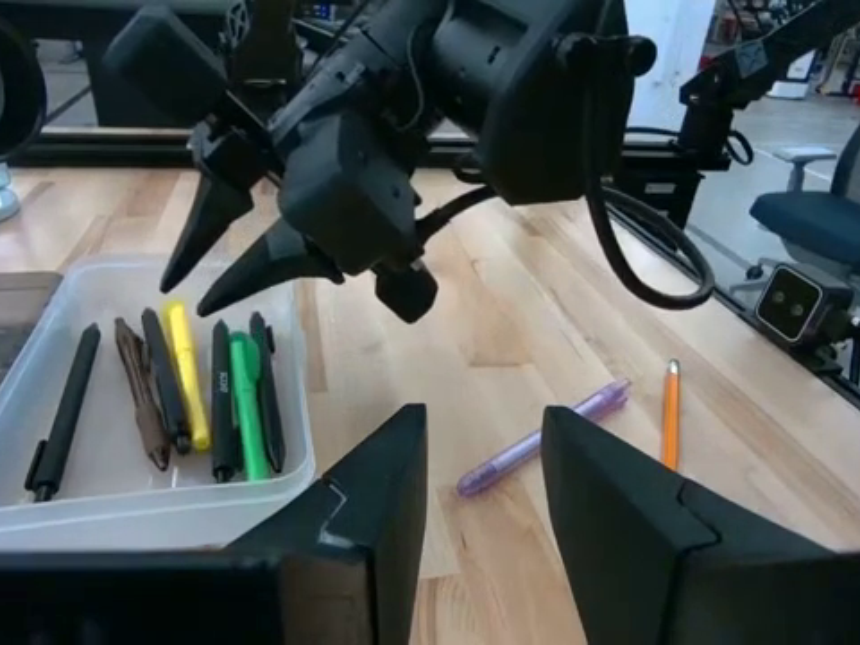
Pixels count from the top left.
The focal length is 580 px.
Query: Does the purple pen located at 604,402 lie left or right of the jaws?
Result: Right.
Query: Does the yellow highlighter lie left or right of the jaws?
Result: Left.
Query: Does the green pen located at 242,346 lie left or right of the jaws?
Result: Left.
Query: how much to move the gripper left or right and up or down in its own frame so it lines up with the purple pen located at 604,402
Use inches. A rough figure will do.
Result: 3 in right, then 4 in down.
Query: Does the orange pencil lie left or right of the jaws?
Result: Right.
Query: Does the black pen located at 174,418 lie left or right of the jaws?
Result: Left.
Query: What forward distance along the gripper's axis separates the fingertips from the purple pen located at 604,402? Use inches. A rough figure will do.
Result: Approx. 8 in.
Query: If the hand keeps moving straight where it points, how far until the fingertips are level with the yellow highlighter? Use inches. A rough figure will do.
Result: Approx. 9 in.
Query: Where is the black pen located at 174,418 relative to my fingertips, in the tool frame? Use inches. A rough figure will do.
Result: 5 in left, then 3 in down, then 6 in forward.
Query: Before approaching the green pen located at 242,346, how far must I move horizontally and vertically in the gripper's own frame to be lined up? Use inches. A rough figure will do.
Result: 5 in left, then 3 in down.
